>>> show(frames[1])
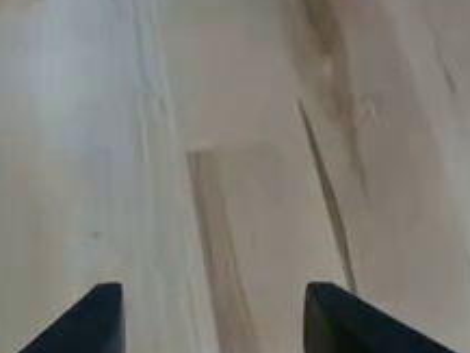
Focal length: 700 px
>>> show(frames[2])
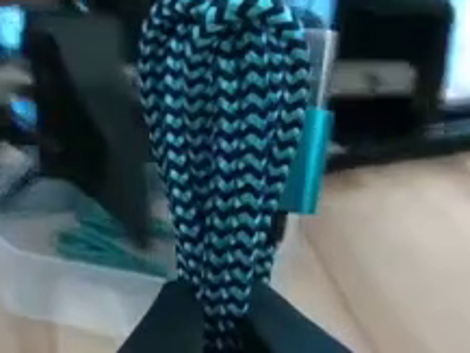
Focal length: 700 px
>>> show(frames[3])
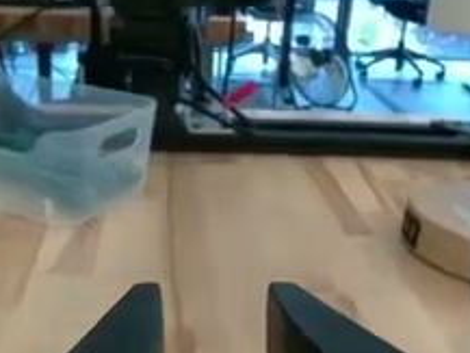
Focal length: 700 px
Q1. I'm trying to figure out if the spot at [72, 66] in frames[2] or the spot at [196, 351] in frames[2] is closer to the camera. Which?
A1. spot at [196, 351] in frames[2]

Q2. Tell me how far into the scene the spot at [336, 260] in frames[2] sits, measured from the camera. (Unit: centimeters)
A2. 50.3

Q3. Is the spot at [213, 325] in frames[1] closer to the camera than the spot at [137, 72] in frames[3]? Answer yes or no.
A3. Yes

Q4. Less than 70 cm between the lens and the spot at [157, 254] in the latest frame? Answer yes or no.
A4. Yes

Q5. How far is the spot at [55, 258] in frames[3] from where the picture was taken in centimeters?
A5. 50.5

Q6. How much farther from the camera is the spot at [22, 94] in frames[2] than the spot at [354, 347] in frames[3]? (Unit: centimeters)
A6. 15.3

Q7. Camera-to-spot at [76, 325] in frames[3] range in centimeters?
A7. 42.5

